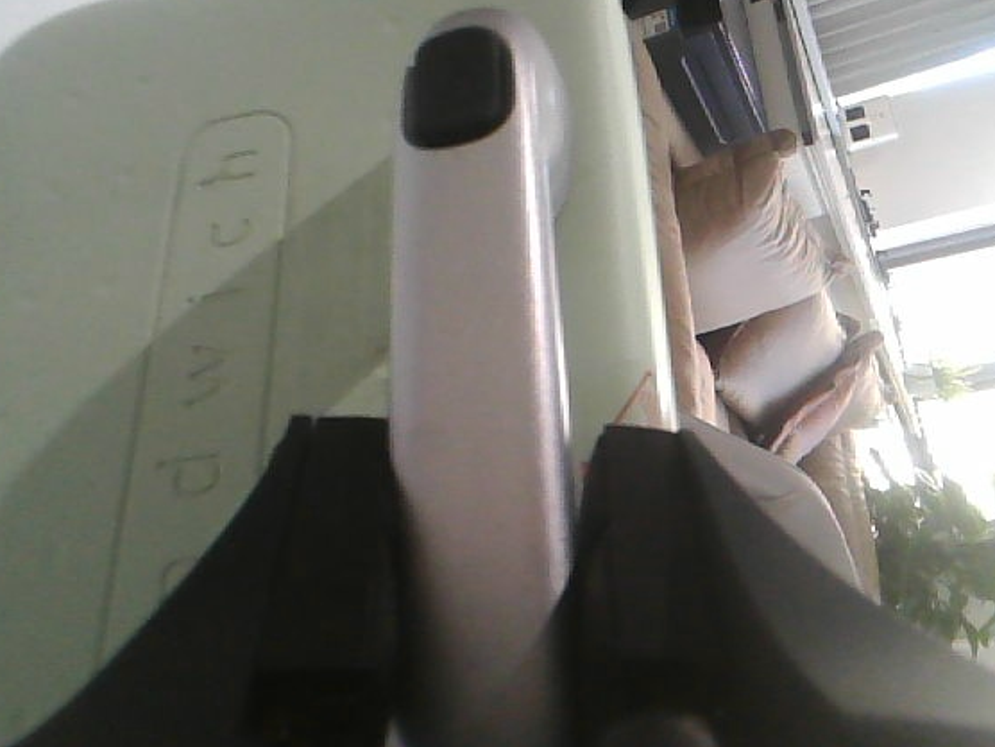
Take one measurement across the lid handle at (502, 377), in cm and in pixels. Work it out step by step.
Physical span ~ 2.0 cm
Edges: (392, 381), (565, 376)
Apparent span = sqrt((565 - 392)**2 + (381 - 376)**2) = 173 px
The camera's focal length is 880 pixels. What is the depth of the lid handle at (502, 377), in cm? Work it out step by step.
Distance from the camera = focal length * physical span / apparent span = 880 * 2.0 / 173 = 10.2 cm
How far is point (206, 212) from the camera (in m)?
0.17
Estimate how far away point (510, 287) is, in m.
0.10
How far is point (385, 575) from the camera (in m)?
0.08
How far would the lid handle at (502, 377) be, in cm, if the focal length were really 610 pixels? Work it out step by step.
Distance from the camera = focal length * physical span / apparent span = 610 * 2.0 / 173 = 7.1 cm
